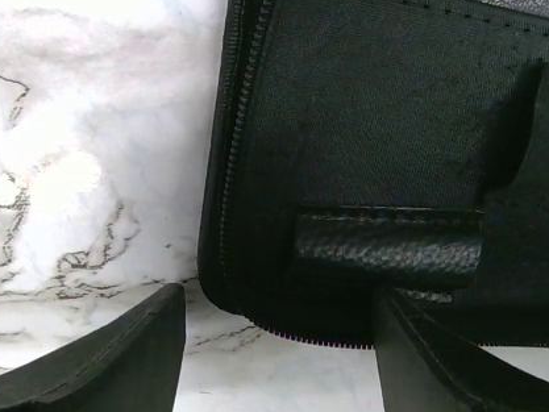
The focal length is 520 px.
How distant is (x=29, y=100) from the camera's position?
0.12 meters

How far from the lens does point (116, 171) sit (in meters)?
0.14

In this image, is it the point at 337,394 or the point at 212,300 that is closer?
the point at 212,300

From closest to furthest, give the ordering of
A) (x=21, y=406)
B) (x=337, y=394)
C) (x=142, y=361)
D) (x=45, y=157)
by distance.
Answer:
(x=21, y=406), (x=142, y=361), (x=45, y=157), (x=337, y=394)

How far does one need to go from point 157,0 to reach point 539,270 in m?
0.13

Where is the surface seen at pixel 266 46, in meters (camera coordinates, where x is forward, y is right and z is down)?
(0.124, -0.002, -0.037)

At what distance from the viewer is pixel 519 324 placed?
15.9 centimetres

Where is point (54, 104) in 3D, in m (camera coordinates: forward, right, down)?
(0.126, -0.052, -0.024)

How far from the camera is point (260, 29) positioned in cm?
12.2

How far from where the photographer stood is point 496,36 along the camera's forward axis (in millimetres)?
127

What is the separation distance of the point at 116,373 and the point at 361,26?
94 mm

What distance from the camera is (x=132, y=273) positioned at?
14.8 cm

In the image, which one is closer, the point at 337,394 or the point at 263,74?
the point at 263,74

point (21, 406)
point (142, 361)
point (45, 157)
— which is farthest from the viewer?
point (45, 157)

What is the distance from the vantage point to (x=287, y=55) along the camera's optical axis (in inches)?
4.95

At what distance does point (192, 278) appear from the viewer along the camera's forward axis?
151mm

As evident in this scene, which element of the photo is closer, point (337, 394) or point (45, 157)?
point (45, 157)

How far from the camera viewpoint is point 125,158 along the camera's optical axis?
0.13m

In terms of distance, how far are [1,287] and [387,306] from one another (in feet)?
0.35

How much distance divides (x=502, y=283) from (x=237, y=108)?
0.316 ft

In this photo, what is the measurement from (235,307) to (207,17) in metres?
0.08

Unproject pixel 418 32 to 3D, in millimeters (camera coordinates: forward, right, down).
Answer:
(126, 35, -42)

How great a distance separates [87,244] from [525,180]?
124 mm
